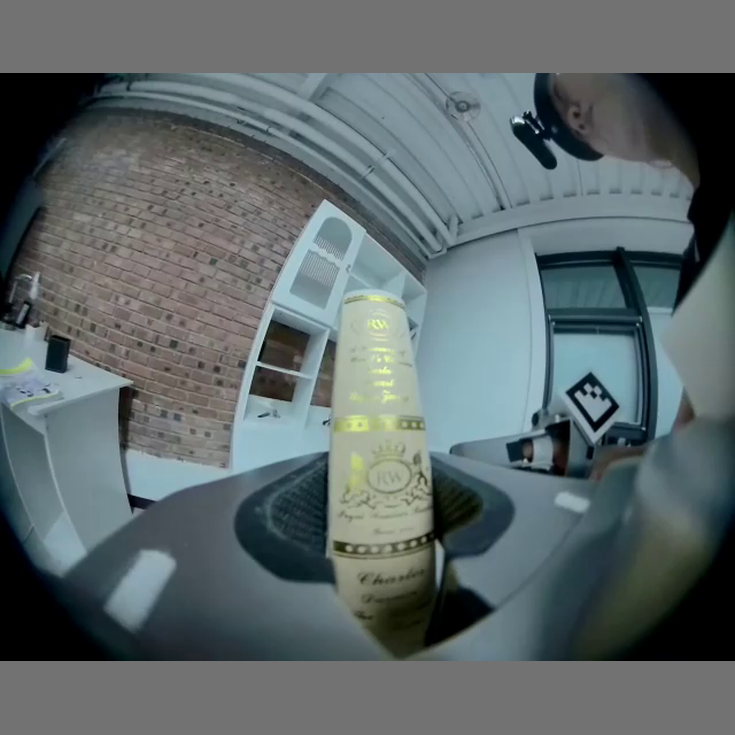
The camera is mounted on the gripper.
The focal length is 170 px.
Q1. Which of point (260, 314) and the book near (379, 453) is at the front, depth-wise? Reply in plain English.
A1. The book near (379, 453), I think.

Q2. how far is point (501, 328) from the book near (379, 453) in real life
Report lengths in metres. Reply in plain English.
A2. approx 1.492 m

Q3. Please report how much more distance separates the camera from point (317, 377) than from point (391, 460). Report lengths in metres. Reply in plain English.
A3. Estimated 1.026 m.

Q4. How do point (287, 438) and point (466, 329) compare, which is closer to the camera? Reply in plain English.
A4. Point (287, 438), by the look of it.

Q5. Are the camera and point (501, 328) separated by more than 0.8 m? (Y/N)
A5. Y

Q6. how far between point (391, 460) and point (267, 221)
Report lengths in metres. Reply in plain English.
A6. It comes to 1.351 m.

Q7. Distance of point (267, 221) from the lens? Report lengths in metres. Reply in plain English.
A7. Close to 0.793 m.

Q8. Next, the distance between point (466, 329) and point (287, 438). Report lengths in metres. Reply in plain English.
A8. About 1.477 m, straight-line.

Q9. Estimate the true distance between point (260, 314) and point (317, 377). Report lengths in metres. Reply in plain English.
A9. They're about 0.519 m apart.

